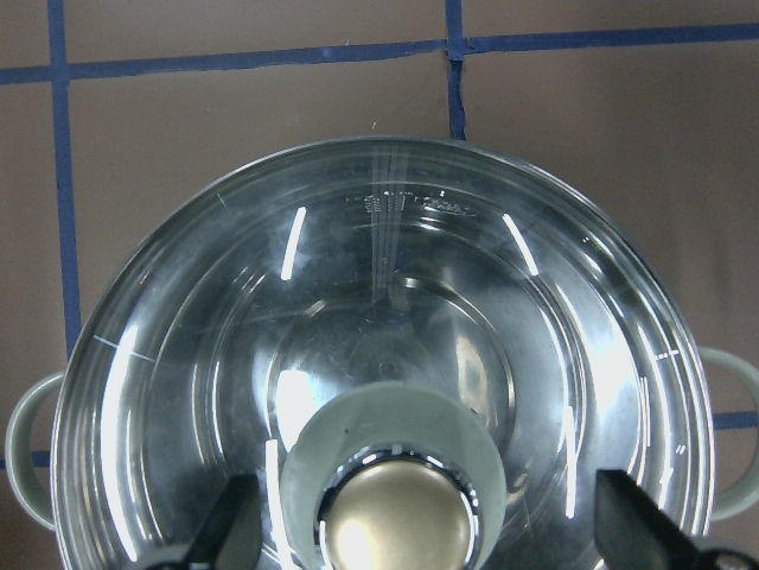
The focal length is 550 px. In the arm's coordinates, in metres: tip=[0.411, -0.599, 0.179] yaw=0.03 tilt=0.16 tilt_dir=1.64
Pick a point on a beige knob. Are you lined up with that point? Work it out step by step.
Beige knob: pixel (399, 517)
Where the gripper would land: (422, 483)
Error right in the picture ≈ -0.007 m
Error up in the picture ≈ -0.004 m
Picture right, in the arm's axes = (cos(yaw), sin(yaw)) = (cos(0.03), sin(0.03)) = (1.000, 0.030)
Picture up, in the arm's axes = (-sin(yaw), cos(yaw)) = (-0.030, 1.000)
Move = error right × picture right + error up × picture up = -0.007 × (1.000, 0.030) + (-0.004) × (-0.030, 1.000) = (-0.007, -0.004) m
New position = tip + move = (0.411, -0.599) + (-0.007, -0.004) = (0.404, -0.603) m
Distance to move = √((-0.007)² + (-0.004)²) = 0.008 m
Lined up (within 0.02 m)? 0.008 < 0.02, so yes
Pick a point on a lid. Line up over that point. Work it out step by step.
Lid: pixel (338, 266)
Where the gripper would land: (422, 483)
Error right in the picture ≈ -0.034 m
Error up in the picture ≈ 0.073 m
Picture right, in the arm's axes = (cos(yaw), sin(yaw)) = (cos(0.03), sin(0.03)) = (1.000, 0.030)
Picture up, in the arm's axes = (-sin(yaw), cos(yaw)) = (-0.030, 1.000)
Move = error right × picture right + error up × picture up = -0.034 × (1.000, 0.030) + 0.073 × (-0.030, 1.000) = (-0.036, 0.072) m
New position = tip + move = (0.411, -0.599) + (-0.036, 0.072) = (0.375, -0.527) m
Distance to move = √((-0.036)² + 0.072²) = 0.080 m
Already lined up (within 0.02 m)? 0.080 ≥ 0.02, so no
